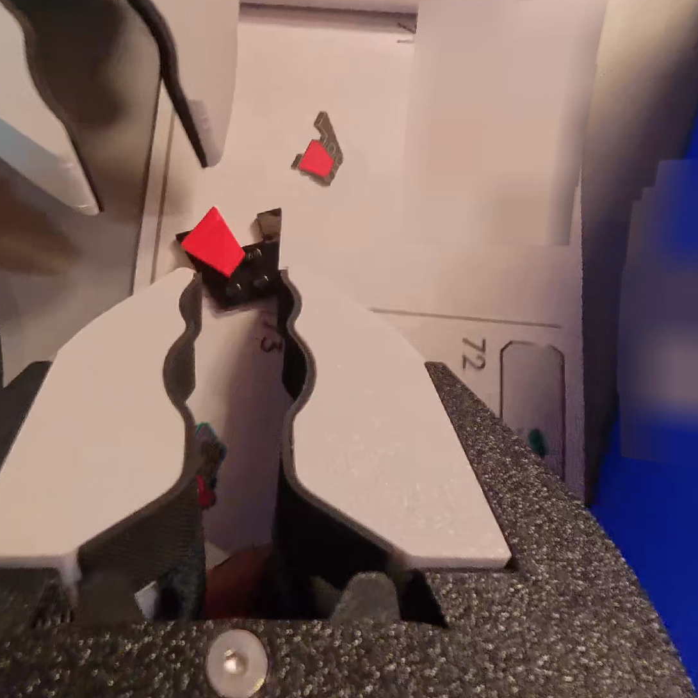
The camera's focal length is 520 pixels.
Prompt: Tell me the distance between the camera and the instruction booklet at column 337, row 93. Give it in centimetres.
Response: The instruction booklet at column 337, row 93 appears at a camera distance of 15.4 cm.

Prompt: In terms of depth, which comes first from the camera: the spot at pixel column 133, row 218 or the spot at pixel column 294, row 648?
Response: In the comparison between the spot at pixel column 133, row 218 and the spot at pixel column 294, row 648, the closer to the camera is the spot at pixel column 294, row 648.

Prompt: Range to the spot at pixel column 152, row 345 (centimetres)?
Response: The spot at pixel column 152, row 345 is at a depth of 9.3 cm.

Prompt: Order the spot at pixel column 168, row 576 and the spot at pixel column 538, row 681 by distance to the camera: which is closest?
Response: Of the spot at pixel column 168, row 576 and the spot at pixel column 538, row 681, the camera is closer to the spot at pixel column 538, row 681.

